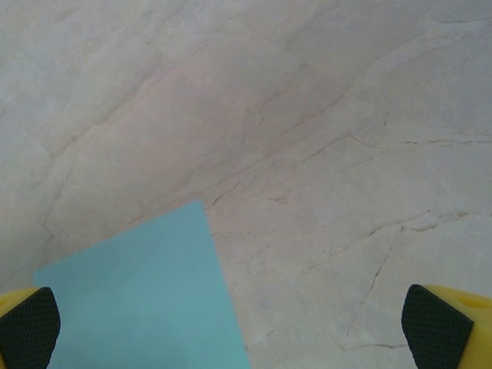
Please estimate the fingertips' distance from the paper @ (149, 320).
Roughly 21.3 centimetres
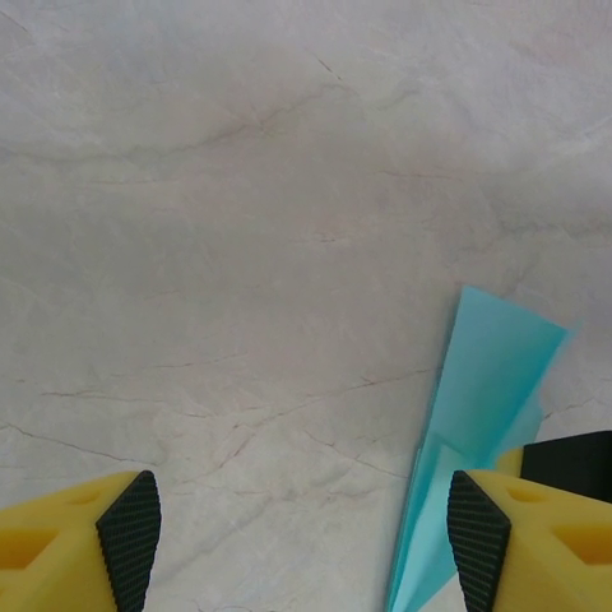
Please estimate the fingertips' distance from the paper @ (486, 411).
Roughly 22.6 centimetres
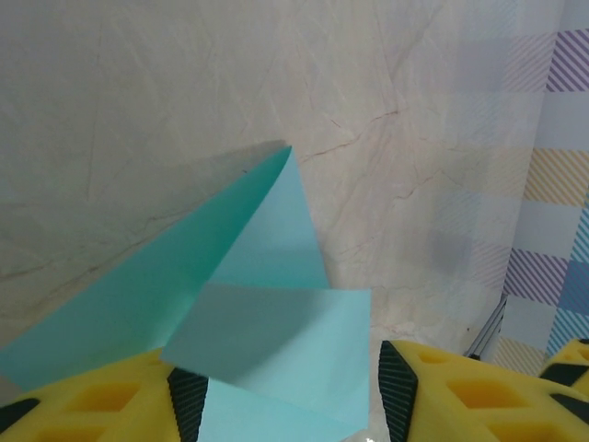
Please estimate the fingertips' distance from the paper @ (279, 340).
Roughly 1.5 centimetres
